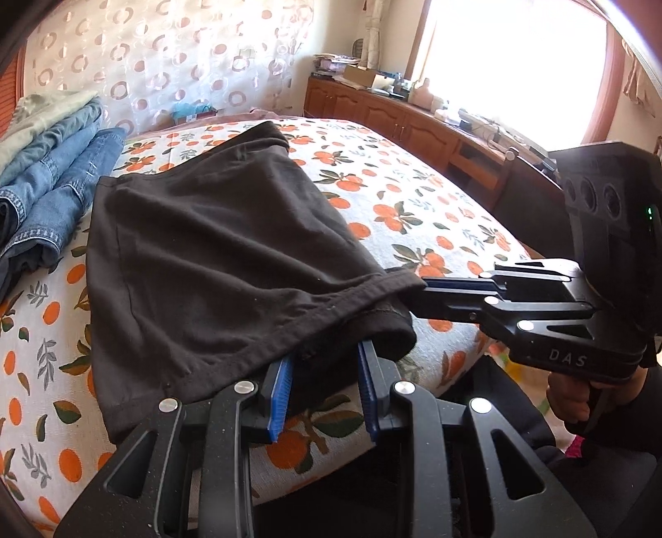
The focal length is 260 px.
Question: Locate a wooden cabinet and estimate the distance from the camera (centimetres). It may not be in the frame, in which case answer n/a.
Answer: (414, 124), 125.4 cm

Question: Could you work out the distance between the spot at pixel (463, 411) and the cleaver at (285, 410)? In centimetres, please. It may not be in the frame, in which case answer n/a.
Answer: n/a

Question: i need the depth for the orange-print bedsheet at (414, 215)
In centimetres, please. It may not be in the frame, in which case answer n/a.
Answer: about 25.9 cm

